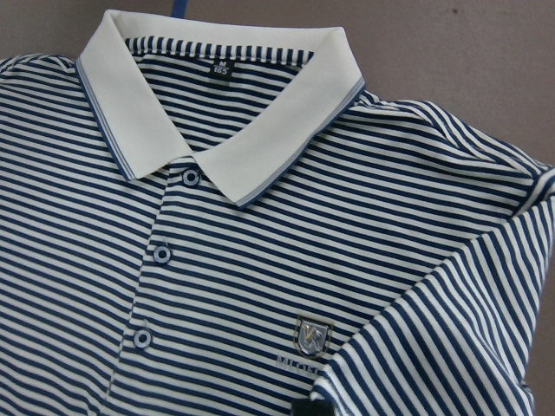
spatial distance the point at x=423, y=57 to the chest logo at x=311, y=334: 185 mm
depth at the chest logo at x=311, y=334: 224 mm
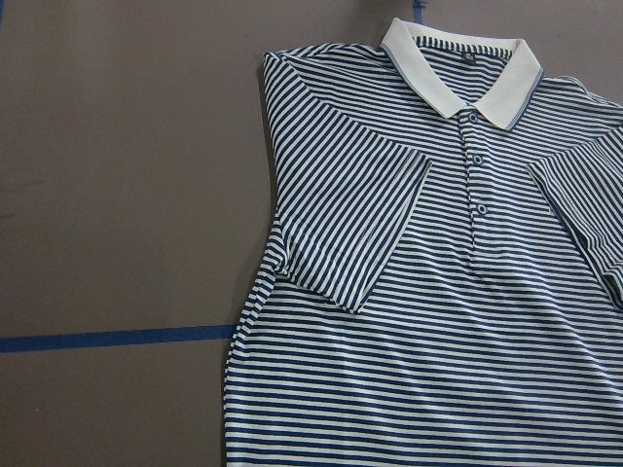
spatial distance the point at x=62, y=250 to the shirt at x=438, y=292: 295 mm
depth at the shirt at x=438, y=292: 382 mm
